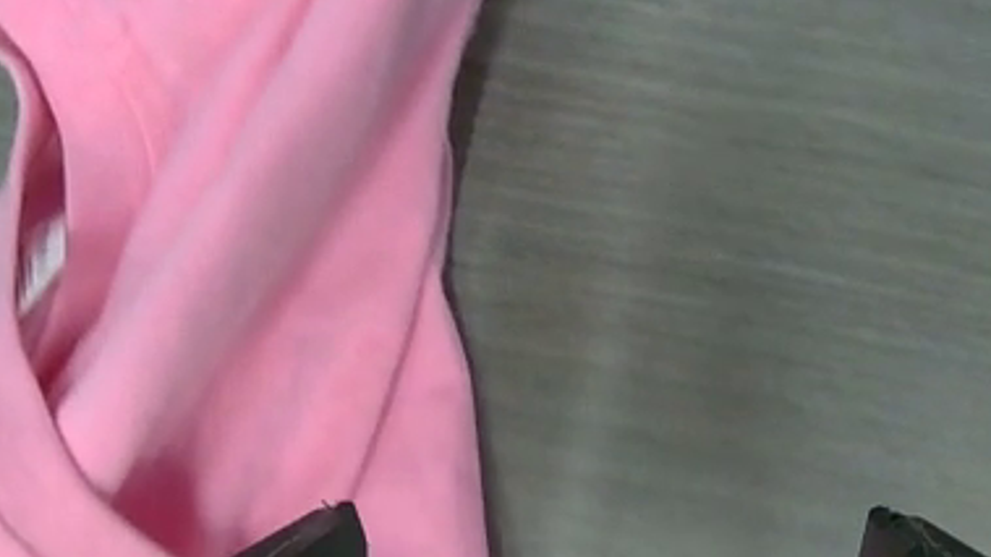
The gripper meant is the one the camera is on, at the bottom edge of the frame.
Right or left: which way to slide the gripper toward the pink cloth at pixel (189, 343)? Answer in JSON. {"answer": "left"}
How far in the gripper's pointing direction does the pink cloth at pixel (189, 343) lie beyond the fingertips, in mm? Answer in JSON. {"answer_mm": 60}
